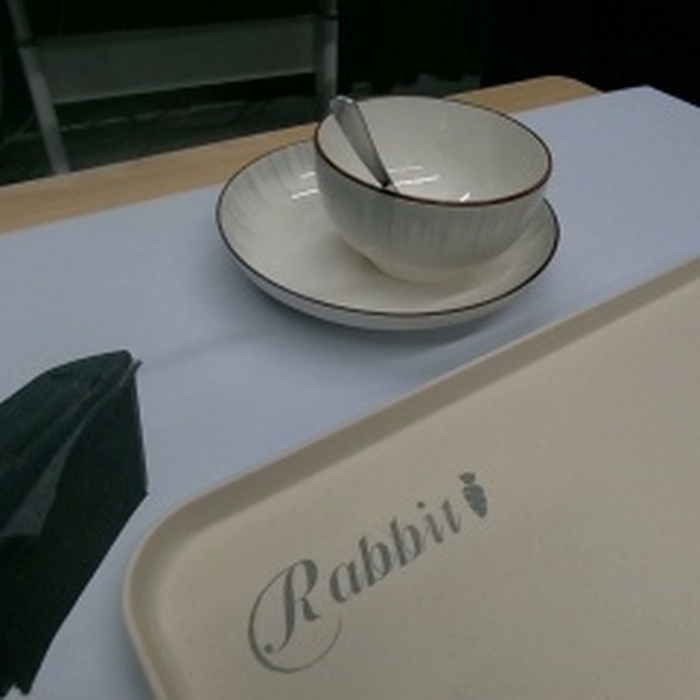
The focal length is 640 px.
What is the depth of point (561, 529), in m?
0.232
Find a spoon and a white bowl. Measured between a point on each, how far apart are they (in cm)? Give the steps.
Spoon: pixel (342, 109), depth ≈ 30.8 cm
White bowl: pixel (468, 161), depth ≈ 34.3 cm
Offset across the image ≈ 6.8 cm
Depth offset = 34.3 - 30.8 = 3.5 cm
Total distance = sqrt(offset across the image^2 + depth offset^2) = sqrt(6.8^2 + 3.5^2) = 7.6 cm
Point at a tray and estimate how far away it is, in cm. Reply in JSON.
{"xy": [482, 549], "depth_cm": 22.4}
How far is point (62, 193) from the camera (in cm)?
42.9
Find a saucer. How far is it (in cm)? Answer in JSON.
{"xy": [293, 255], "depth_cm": 34.4}
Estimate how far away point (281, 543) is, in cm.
22.1
